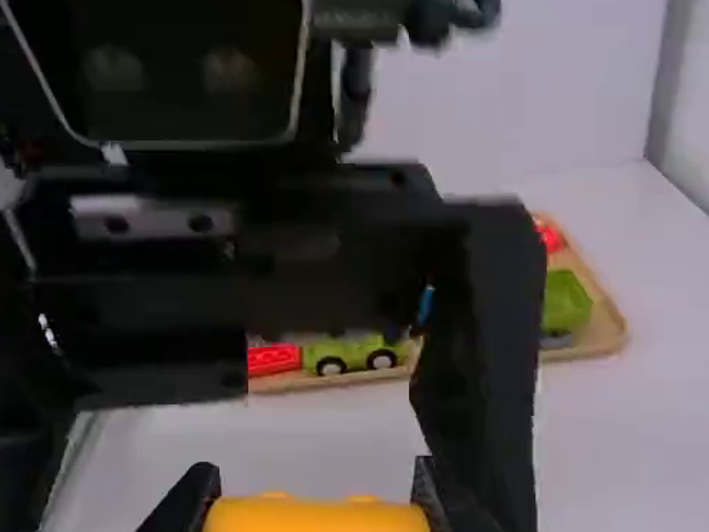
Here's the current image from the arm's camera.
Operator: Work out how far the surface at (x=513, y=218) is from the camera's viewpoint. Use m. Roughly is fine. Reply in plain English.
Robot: Measured from the camera, the surface at (x=513, y=218) is 0.13 m away.
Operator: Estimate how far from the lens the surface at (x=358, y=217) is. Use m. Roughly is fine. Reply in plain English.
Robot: The camera sees the surface at (x=358, y=217) at a depth of 0.13 m.
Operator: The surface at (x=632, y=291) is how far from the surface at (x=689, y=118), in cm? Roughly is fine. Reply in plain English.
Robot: distance from the surface at (x=689, y=118) to the surface at (x=632, y=291) is roughly 32 cm
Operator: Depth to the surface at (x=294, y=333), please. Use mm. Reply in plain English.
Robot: Measured from the camera, the surface at (x=294, y=333) is 154 mm away.
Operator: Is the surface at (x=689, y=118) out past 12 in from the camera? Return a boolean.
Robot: true
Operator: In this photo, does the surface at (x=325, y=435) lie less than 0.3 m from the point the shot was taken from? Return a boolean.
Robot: false
